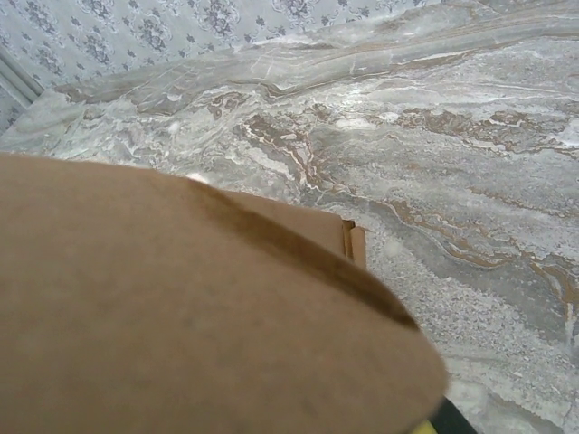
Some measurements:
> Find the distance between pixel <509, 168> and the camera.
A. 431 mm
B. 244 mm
B
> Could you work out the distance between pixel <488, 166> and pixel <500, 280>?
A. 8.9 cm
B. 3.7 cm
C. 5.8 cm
A
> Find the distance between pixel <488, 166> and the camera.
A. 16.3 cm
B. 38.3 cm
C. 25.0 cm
C
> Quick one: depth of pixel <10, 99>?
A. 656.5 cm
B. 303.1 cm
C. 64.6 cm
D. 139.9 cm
C
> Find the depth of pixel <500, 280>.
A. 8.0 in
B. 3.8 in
A
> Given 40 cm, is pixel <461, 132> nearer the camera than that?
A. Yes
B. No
A
